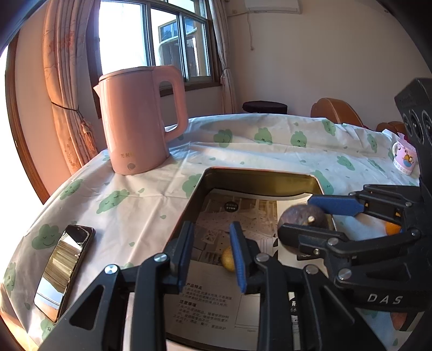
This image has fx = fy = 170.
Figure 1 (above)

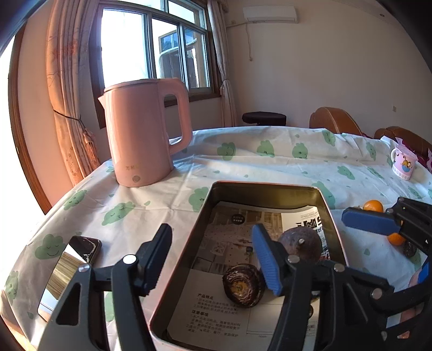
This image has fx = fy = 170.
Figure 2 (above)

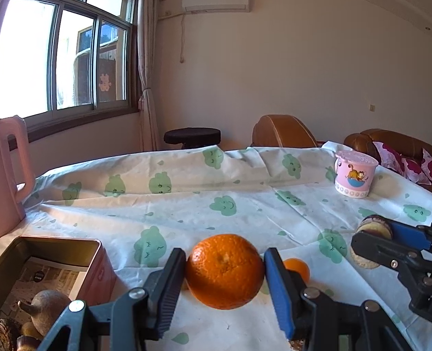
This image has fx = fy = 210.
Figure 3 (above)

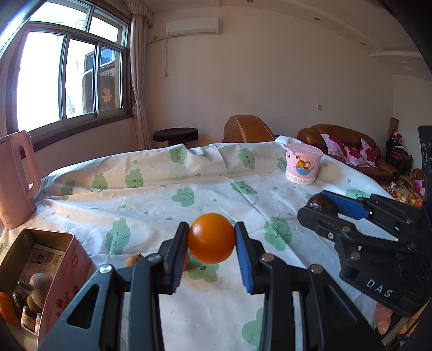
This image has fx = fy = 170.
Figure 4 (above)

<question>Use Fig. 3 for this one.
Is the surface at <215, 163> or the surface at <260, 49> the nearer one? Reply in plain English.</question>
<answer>That's the surface at <215, 163>.</answer>
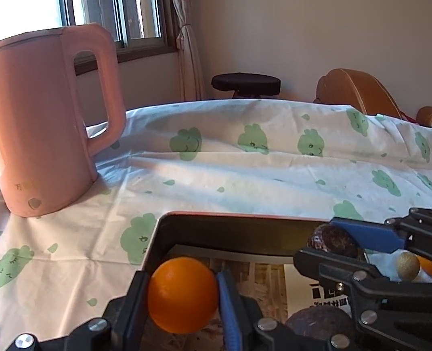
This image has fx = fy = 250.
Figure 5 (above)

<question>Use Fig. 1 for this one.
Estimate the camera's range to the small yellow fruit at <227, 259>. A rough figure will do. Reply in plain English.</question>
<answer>Roughly 14 centimetres.</answer>
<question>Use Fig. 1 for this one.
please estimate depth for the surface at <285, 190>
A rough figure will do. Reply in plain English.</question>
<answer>21 centimetres or so.</answer>
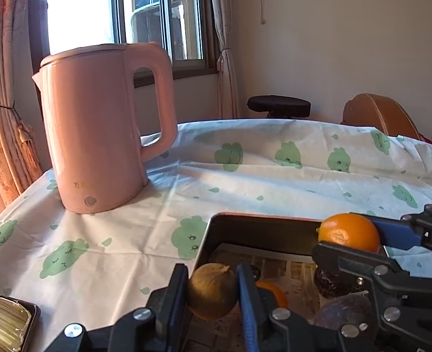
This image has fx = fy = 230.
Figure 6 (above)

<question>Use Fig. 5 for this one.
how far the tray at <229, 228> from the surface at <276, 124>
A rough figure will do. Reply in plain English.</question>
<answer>About 23 centimetres, straight-line.</answer>
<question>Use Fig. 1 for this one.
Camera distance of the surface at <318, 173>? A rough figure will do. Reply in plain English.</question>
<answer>About 25 centimetres.</answer>
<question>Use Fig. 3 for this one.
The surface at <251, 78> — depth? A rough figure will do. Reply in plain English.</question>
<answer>Estimated at 229 centimetres.</answer>
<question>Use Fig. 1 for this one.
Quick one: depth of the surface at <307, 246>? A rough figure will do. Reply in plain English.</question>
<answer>About 9 centimetres.</answer>
